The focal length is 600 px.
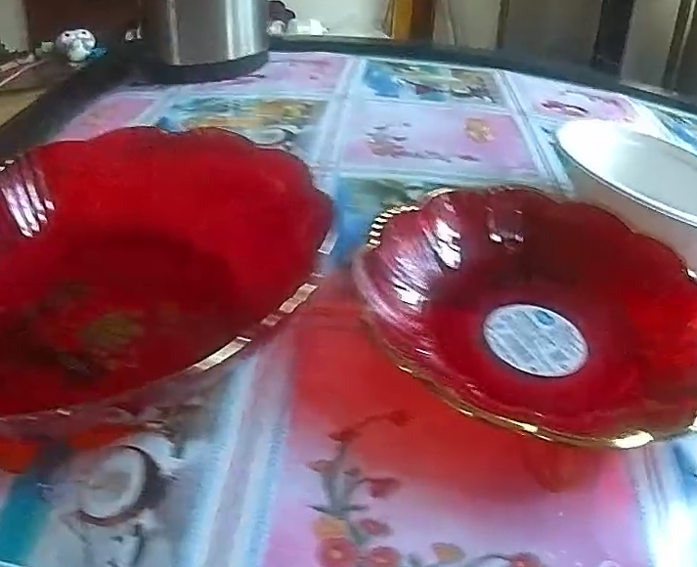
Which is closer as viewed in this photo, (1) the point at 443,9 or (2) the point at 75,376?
(2) the point at 75,376

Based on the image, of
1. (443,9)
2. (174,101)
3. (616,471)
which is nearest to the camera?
(616,471)

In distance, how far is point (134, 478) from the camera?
186 mm

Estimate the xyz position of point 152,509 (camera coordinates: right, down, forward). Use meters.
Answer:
(-0.064, 0.071, 0.177)

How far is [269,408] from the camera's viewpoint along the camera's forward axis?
216 millimetres

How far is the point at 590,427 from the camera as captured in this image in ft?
0.617

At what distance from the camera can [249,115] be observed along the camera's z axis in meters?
0.457

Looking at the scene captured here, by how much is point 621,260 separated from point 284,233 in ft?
0.529

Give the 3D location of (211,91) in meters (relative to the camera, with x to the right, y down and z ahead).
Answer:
(-0.118, -0.175, 0.510)

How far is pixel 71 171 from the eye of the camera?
288 millimetres

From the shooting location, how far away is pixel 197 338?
9.53 inches

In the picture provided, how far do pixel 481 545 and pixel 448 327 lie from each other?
100mm

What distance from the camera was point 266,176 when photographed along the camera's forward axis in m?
0.279

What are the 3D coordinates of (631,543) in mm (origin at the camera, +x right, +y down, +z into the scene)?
(96, 83, 172)

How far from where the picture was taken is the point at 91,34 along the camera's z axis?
2.252 m

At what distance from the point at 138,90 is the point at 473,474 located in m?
0.472

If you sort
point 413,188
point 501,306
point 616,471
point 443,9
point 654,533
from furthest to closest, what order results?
1. point 443,9
2. point 413,188
3. point 501,306
4. point 616,471
5. point 654,533

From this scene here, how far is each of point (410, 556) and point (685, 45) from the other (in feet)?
6.118

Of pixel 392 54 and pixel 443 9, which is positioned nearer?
pixel 392 54

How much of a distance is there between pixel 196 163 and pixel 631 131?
268 mm

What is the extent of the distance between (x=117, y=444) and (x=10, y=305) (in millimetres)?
108

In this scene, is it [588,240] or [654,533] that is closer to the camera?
[654,533]

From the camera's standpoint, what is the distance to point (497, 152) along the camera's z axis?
414 mm
